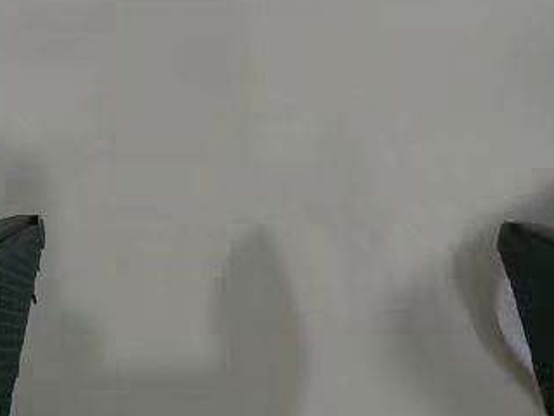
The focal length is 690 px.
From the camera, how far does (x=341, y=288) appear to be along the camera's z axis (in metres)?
0.16

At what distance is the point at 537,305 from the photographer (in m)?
0.10

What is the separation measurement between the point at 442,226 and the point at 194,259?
6.6 centimetres

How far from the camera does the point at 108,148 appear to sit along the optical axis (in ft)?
0.53

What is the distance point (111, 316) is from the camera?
14.3 centimetres

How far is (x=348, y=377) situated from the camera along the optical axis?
0.494 ft

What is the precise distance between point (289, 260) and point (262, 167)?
0.03m

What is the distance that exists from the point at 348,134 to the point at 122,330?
0.08 meters

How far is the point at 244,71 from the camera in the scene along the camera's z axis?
0.19m

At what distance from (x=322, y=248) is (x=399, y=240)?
2.1cm

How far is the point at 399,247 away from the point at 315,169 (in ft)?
0.09

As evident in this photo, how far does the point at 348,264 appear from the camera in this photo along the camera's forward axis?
16.5cm

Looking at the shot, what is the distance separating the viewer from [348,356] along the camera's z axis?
0.15 m

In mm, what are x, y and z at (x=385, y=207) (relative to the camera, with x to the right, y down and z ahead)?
(27, 0, 177)

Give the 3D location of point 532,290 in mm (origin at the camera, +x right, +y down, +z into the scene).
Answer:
(35, 11, 97)

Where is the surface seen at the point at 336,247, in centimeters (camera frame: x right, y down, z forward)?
(1.4, 0.9, 16.7)

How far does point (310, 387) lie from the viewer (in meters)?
0.15
